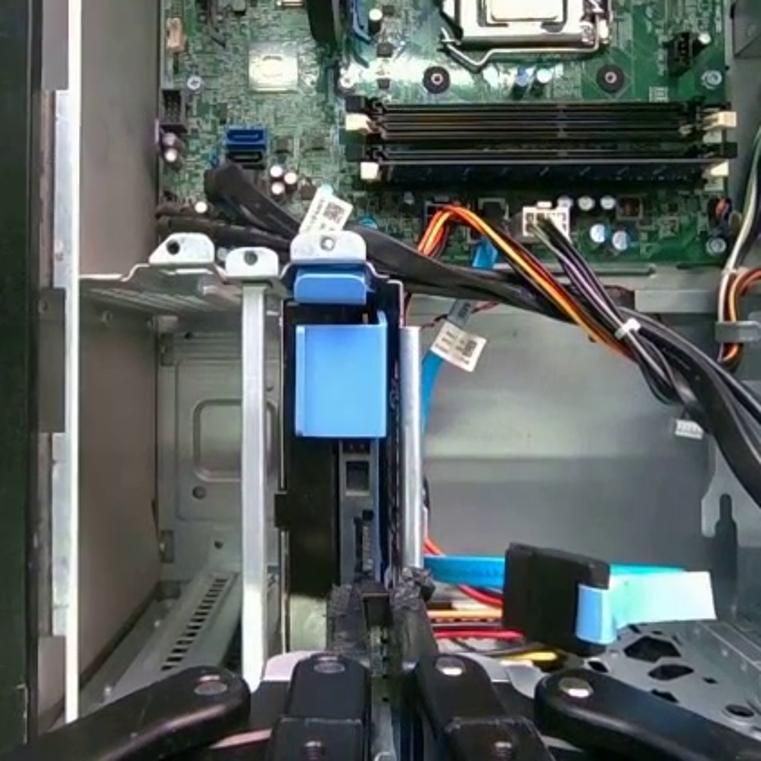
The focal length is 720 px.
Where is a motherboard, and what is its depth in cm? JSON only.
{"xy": [509, 58], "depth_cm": 30.6}
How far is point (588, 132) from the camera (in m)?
0.297
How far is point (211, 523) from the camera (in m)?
0.317
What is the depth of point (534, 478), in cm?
31.9
